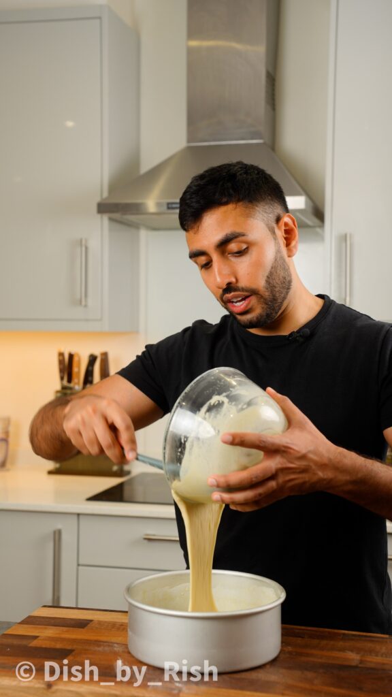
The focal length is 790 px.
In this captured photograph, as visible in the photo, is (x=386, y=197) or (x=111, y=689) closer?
(x=111, y=689)

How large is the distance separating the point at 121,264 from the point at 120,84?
63 cm

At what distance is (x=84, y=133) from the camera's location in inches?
107

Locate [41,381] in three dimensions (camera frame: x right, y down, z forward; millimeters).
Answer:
(-608, 130, 3105)

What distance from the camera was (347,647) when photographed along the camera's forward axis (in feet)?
3.57

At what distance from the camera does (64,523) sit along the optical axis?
2424 mm

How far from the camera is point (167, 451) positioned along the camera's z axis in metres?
1.05

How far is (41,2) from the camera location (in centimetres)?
275

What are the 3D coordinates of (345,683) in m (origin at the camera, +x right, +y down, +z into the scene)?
(0.18, 0.41, 0.97)

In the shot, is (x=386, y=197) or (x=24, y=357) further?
(x=24, y=357)

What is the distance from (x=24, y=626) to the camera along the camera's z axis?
117 cm

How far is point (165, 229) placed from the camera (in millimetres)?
2984

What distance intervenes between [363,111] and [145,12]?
3.31 ft

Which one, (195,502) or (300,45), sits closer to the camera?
(195,502)

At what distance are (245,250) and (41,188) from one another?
145 cm

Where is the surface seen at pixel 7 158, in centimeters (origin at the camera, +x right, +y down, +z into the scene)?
(-66, -67, 277)

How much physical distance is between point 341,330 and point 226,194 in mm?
341

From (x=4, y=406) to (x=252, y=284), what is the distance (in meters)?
1.92

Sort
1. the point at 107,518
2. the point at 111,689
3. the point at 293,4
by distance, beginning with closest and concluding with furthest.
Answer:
the point at 111,689 → the point at 107,518 → the point at 293,4

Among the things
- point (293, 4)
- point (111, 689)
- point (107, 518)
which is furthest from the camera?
point (293, 4)

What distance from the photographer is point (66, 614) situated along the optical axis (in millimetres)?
1220

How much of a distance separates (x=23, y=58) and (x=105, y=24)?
1.03 feet

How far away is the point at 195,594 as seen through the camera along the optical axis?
44.1 inches
